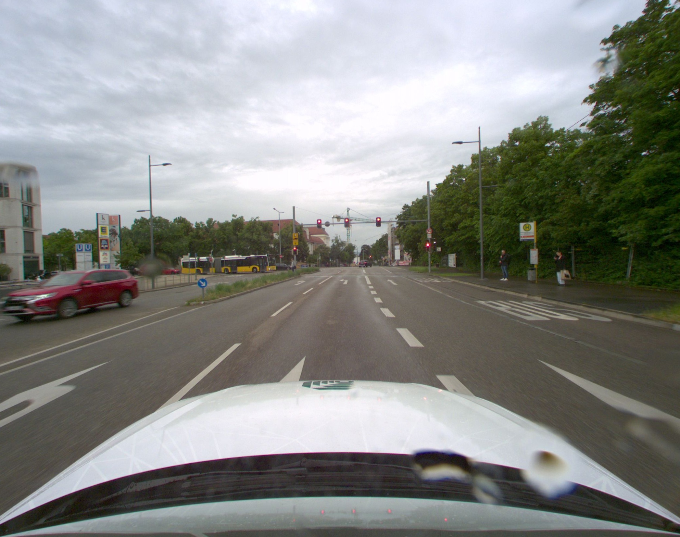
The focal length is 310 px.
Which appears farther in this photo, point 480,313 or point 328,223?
point 328,223

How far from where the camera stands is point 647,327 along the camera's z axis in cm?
755

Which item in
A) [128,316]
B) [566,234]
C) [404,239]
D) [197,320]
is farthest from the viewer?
[404,239]

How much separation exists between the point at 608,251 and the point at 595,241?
3.33 feet

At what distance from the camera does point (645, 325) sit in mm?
7851

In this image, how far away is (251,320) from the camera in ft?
26.5

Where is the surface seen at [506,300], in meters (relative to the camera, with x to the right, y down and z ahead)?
(6.21, 1.19, 12.29)

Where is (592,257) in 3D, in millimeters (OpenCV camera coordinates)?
(13692, -605, 17989)

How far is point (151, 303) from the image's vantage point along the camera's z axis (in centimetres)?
1439

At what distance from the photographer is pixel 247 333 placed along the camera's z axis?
6568 mm

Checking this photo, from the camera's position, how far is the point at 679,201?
12.1m

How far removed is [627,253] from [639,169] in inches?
177

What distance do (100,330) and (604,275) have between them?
21.8 metres

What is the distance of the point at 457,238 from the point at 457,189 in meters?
7.13

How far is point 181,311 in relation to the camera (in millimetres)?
10368

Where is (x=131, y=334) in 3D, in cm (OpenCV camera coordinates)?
(-487, 151, 710)

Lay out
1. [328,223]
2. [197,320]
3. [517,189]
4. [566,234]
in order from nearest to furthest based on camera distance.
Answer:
[197,320] < [566,234] < [517,189] < [328,223]

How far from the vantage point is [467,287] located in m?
17.7

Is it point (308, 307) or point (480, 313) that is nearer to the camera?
point (480, 313)

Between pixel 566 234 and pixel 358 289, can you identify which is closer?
pixel 358 289

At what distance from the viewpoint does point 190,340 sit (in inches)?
244

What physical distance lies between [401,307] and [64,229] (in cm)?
9751

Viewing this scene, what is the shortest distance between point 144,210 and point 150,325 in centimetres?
1923
